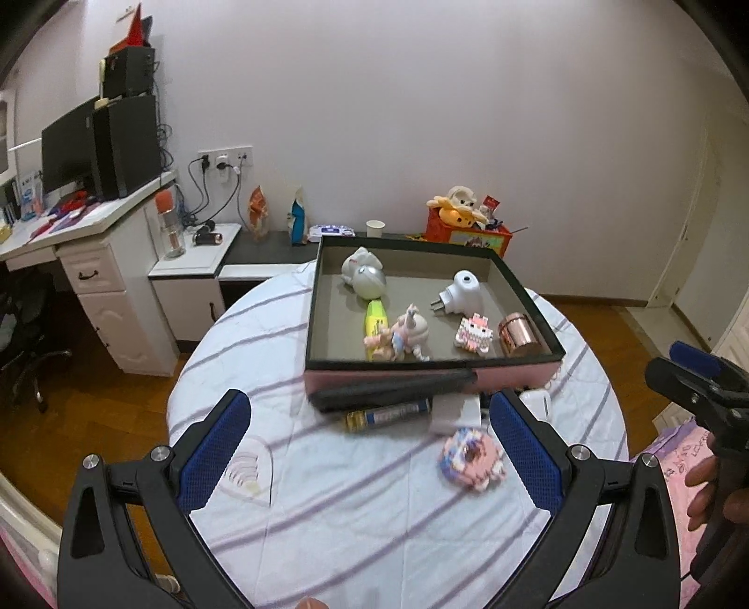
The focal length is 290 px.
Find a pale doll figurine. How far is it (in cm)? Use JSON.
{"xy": [409, 330], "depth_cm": 29.6}
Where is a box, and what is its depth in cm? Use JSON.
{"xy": [420, 269], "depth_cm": 44.6}
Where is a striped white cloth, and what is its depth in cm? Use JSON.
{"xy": [363, 523], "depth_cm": 17.8}
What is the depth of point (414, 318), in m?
0.30
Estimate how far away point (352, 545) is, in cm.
16.2
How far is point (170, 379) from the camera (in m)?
1.00
